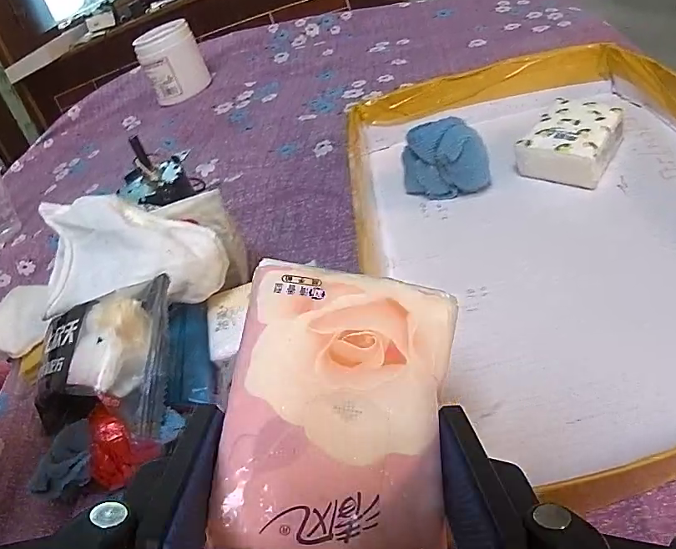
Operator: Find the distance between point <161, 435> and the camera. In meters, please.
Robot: About 0.21 meters.
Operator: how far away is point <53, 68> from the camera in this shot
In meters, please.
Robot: About 1.34 meters.
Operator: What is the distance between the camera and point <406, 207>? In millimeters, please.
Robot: About 324 millimeters.
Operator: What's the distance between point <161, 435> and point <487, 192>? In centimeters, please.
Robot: About 23 centimeters.
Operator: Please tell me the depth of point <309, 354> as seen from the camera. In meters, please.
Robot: About 0.12 meters.
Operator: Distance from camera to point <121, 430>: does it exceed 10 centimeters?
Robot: Yes.
